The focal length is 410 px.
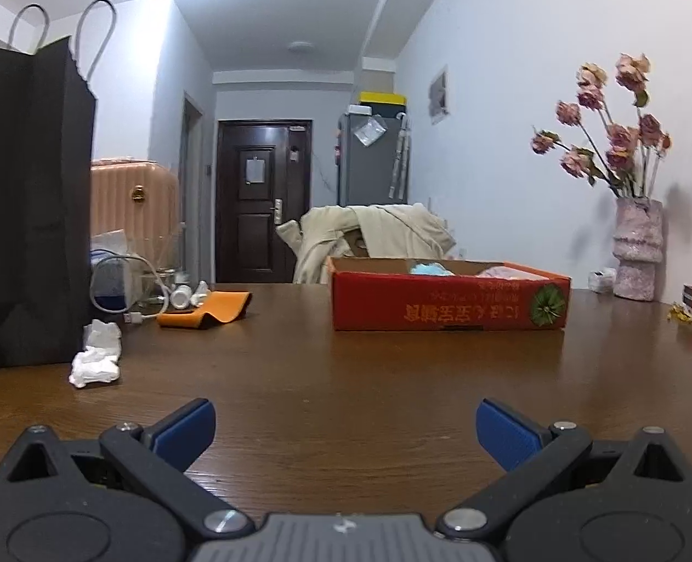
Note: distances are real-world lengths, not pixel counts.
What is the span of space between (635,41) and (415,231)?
97.0 cm

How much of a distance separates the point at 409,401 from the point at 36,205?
0.373m

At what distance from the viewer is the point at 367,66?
3718 mm

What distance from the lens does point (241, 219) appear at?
4915 mm

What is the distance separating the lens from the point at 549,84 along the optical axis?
1.241 metres

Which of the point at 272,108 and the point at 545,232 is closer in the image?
the point at 545,232

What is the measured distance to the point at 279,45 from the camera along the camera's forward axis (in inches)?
145.93

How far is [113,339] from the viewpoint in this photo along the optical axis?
1.172ft

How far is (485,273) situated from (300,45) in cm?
396.7

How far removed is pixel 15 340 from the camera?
0.976ft

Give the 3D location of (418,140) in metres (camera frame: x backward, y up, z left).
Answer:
(-2.967, 1.074, -0.550)

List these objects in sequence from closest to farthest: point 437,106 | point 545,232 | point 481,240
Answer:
point 545,232 → point 481,240 → point 437,106

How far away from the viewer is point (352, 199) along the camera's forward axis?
10.848 ft

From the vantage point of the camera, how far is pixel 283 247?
5.017 m

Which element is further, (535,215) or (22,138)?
(535,215)

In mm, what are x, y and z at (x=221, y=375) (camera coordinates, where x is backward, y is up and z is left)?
(-336, -81, 107)

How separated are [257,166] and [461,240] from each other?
3.389 m

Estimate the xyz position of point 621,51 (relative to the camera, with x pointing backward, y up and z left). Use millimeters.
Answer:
(-834, 668, -781)

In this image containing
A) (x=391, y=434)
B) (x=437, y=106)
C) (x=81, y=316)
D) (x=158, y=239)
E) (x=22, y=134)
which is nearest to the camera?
(x=391, y=434)

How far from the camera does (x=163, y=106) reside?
110.93 inches

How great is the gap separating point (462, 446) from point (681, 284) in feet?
2.865

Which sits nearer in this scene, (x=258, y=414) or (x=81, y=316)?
(x=258, y=414)

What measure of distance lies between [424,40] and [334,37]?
124.2 cm
